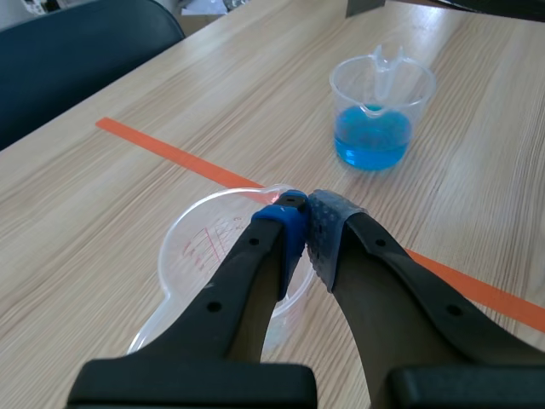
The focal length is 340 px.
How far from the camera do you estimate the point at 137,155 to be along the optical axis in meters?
0.40

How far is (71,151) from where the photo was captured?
0.41 metres

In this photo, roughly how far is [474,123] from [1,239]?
0.53 meters

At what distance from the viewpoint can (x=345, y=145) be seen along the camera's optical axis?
335 mm

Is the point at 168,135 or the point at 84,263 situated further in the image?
the point at 168,135

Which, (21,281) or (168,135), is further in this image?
(168,135)

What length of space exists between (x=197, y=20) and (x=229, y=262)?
202.0 centimetres

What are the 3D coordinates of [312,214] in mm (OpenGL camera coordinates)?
(12, -1, -114)

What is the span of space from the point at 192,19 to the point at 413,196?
1.85 meters

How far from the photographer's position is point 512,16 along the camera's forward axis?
59.6 centimetres

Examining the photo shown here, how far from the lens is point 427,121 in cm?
40.5

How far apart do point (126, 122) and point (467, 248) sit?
422 mm

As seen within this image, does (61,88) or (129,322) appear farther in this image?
(61,88)

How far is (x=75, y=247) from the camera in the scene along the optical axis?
315mm

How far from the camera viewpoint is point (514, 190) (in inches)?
12.90

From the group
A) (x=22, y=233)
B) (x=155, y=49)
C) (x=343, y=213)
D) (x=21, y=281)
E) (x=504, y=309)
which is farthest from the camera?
(x=155, y=49)

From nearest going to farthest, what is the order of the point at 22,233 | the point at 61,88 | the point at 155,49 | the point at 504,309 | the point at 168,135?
the point at 504,309, the point at 22,233, the point at 168,135, the point at 61,88, the point at 155,49

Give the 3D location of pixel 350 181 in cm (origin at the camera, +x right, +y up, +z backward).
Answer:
(7.8, 3.0, -34.7)

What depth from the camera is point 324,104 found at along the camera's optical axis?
0.44m

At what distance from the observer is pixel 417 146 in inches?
14.82

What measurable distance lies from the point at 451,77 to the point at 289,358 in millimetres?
438

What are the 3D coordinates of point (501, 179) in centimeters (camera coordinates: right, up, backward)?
(23.1, 3.2, -33.8)

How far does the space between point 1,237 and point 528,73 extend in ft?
2.21
